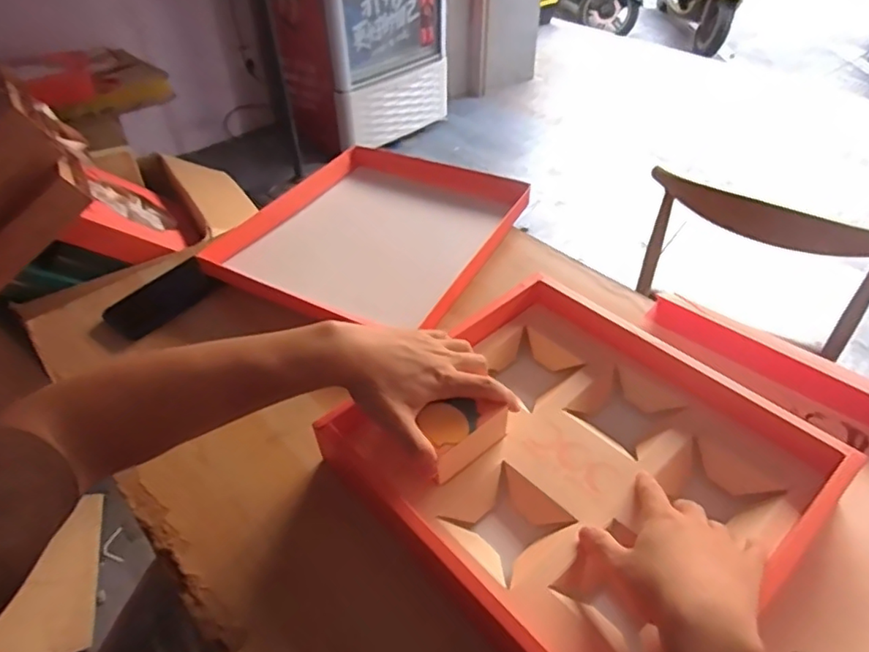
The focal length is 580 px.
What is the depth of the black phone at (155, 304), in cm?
78.2
